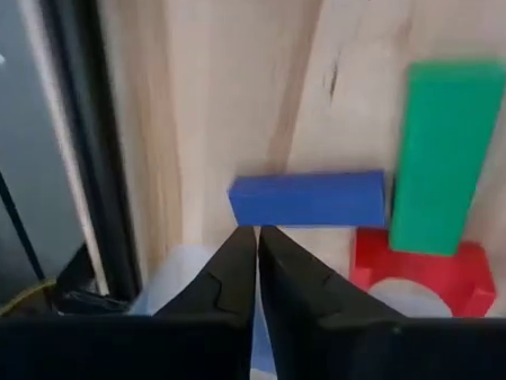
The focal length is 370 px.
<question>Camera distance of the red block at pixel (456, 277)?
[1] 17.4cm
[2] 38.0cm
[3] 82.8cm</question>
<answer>[1]</answer>
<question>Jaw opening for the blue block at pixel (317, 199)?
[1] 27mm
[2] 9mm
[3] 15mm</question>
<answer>[1]</answer>
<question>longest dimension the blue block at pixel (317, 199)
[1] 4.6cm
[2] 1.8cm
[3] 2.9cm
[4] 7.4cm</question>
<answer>[4]</answer>
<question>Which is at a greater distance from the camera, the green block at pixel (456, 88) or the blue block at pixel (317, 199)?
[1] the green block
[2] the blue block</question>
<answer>[2]</answer>
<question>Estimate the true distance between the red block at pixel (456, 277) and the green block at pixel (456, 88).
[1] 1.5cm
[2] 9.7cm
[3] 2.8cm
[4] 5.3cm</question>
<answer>[2]</answer>
